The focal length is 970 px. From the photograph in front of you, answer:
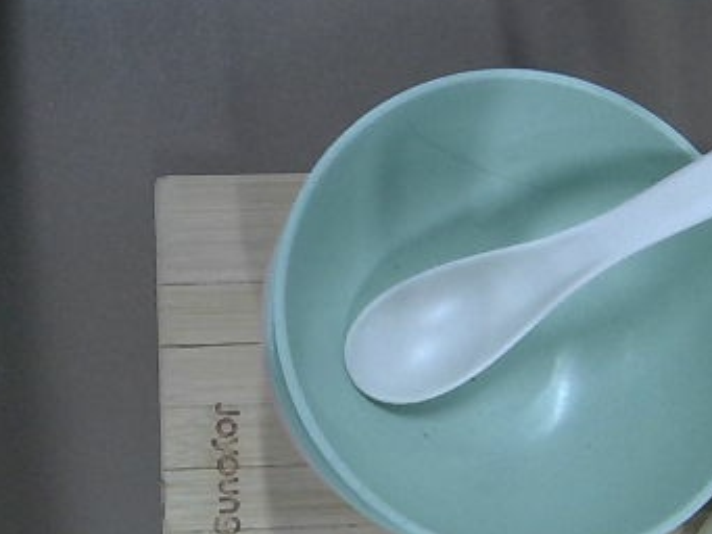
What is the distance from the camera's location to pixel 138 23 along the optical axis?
0.371 m

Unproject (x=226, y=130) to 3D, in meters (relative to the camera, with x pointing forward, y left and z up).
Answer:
(0.372, 0.050, 0.053)

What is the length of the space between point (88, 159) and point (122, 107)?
0.024 meters

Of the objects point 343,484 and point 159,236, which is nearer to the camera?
point 343,484

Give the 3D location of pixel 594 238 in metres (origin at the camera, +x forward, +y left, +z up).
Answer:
(0.280, -0.066, 0.008)

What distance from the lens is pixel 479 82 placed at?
27.4 cm

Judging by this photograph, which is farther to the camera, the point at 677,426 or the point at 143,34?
the point at 143,34

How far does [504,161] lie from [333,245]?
0.063 metres

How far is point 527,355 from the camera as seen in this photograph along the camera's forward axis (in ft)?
1.026

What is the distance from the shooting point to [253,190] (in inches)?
14.13

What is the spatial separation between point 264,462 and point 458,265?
0.354ft

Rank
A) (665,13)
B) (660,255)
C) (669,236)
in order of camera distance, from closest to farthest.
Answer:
(669,236) < (660,255) < (665,13)

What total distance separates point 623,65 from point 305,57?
5.06 inches

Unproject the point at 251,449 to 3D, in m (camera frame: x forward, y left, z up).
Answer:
(0.347, 0.038, -0.067)

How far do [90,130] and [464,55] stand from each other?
150 mm

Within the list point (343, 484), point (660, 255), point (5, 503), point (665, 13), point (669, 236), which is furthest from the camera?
point (665, 13)

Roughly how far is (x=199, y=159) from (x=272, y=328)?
134mm

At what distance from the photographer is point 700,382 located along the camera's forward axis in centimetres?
28.4

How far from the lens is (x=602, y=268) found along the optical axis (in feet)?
0.918

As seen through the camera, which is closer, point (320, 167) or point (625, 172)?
point (320, 167)

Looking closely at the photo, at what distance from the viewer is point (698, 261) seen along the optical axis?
0.951 feet

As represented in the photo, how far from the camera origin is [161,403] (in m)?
0.344

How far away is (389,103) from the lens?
268 mm
